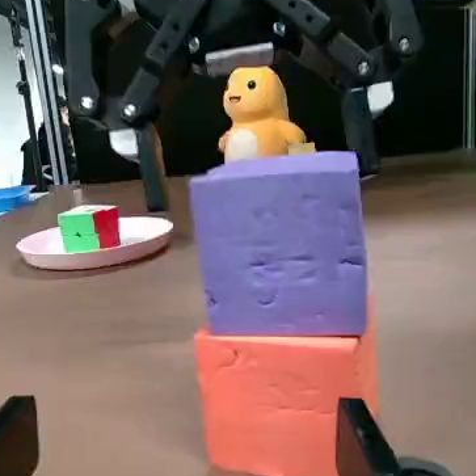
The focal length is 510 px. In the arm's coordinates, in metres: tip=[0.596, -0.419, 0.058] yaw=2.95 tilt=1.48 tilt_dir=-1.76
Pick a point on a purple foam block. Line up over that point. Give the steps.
Purple foam block: at (281, 245)
Spot straight below the gripper: below the picture
Error right in the picture: about 0.035 m
Error up in the picture: about 0.040 m
Picture right, in the arm's axes = (cos(yaw), sin(yaw)) = (cos(2.95), sin(2.95)) = (-0.982, 0.190)
Picture up, in the arm's axes = (-sin(yaw), cos(yaw)) = (-0.190, -0.982)
Move = error right * picture right + error up * picture up = 0.035 * (-0.982, 0.190) + 0.040 * (-0.190, -0.982) = (-0.042, -0.033) m
Target = tip + move = (0.596, -0.419) + (-0.042, -0.033) = (0.554, -0.452) m
Distance to move = sqrt((-0.042)^2 + (-0.033)^2) = 0.053 m
Lined up before the move (within 0.02 m)? 0.053 >= 0.02, so no
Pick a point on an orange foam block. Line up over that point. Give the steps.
Orange foam block: at (281, 403)
Spot straight below the gripper: below the picture
Error right in the picture: about 0.030 m
Error up in the picture: about 0.036 m
Picture right, in the arm's axes = (cos(yaw), sin(yaw)) = (cos(2.95), sin(2.95)) = (-0.982, 0.190)
Picture up, in the arm's axes = (-sin(yaw), cos(yaw)) = (-0.190, -0.982)
Move = error right * picture right + error up * picture up = 0.030 * (-0.982, 0.190) + 0.036 * (-0.190, -0.982) = (-0.036, -0.030) m
Target = tip + move = (0.596, -0.419) + (-0.036, -0.030) = (0.560, -0.449) m
Distance to move = sqrt((-0.036)^2 + (-0.030)^2) = 0.047 m
Lined up before the move (within 0.02 m)? 0.047 >= 0.02, so no
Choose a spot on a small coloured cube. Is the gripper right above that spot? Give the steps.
Small coloured cube: at (88, 227)
Spot straight below the gripper: below the picture
Error right in the picture: about -0.141 m
Error up in the picture: about 0.409 m
Picture right, in the arm's axes = (cos(yaw), sin(yaw)) = (cos(2.95), sin(2.95)) = (-0.982, 0.190)
Picture up, in the arm's axes = (-sin(yaw), cos(yaw)) = (-0.190, -0.982)
Move = error right * picture right + error up * picture up = -0.141 * (-0.982, 0.190) + 0.409 * (-0.190, -0.982) = (0.061, -0.428) m
Target = tip + move = (0.596, -0.419) + (0.061, -0.428) = (0.657, -0.847) m
Distance to move = sqrt(0.061^2 + (-0.428)^2) = 0.432 m
Lined up (within 0.02 m)? 0.432 >= 0.02, so no
